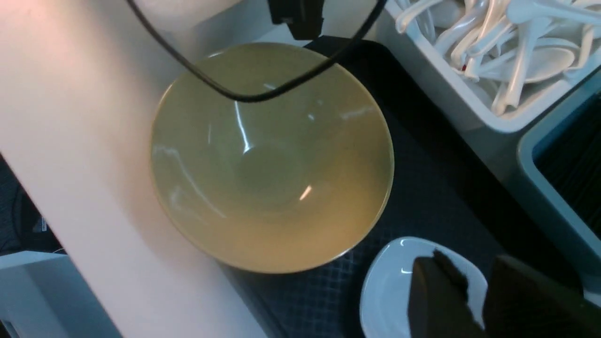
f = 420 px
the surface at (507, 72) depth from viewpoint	0.475 metres
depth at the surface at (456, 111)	0.487 metres
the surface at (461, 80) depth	0.435 metres
